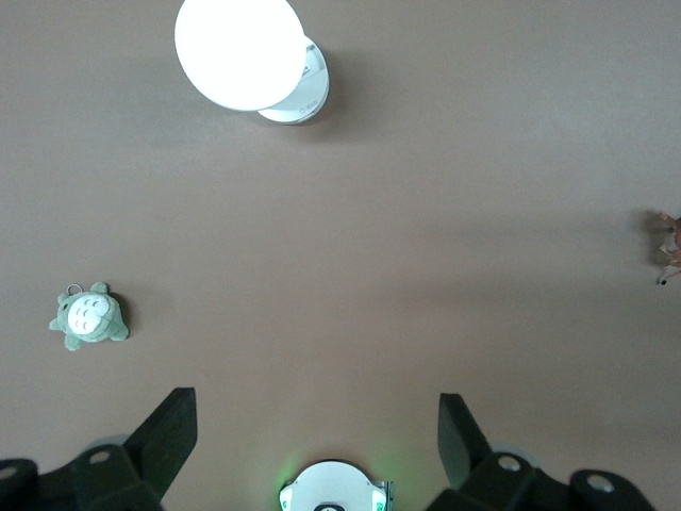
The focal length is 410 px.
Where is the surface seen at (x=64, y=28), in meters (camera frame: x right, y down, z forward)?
(-0.392, -0.325, 0.575)

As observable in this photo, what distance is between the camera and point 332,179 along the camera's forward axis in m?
0.61

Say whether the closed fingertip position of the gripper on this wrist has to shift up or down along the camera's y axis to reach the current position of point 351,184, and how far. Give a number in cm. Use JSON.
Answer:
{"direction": "up", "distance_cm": 17.4}

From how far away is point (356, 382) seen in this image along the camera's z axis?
27.02 inches

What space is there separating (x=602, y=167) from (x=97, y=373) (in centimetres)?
86.9

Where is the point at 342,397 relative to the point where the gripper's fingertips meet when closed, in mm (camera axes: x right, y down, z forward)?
(7, 169, 529)

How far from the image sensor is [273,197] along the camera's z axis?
2.039ft

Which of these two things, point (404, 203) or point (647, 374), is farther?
point (647, 374)

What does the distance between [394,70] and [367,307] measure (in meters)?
0.35

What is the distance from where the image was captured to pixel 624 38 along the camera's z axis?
0.56m

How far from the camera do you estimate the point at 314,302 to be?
0.66 meters

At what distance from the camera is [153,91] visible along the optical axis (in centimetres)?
59.1

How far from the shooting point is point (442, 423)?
147 millimetres

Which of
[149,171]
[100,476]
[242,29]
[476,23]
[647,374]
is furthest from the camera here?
[647,374]

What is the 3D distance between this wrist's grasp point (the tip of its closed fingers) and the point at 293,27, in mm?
354

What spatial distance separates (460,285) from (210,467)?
0.54 m

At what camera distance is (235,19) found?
0.37 metres

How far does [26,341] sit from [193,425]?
2.359 feet

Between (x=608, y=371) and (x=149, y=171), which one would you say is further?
(x=608, y=371)

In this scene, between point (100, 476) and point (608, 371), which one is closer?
point (100, 476)

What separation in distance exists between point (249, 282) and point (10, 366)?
0.44 m

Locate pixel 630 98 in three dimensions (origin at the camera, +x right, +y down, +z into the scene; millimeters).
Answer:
(406, -229, 579)

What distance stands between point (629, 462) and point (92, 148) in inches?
40.07

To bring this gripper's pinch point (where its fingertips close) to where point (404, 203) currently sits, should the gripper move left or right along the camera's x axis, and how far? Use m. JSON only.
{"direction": "right", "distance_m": 0.102}

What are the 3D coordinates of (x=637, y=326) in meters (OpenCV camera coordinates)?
(0.470, 0.106, 0.653)

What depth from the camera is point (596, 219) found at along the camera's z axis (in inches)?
24.32

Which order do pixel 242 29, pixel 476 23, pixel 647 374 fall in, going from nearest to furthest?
pixel 242 29, pixel 476 23, pixel 647 374
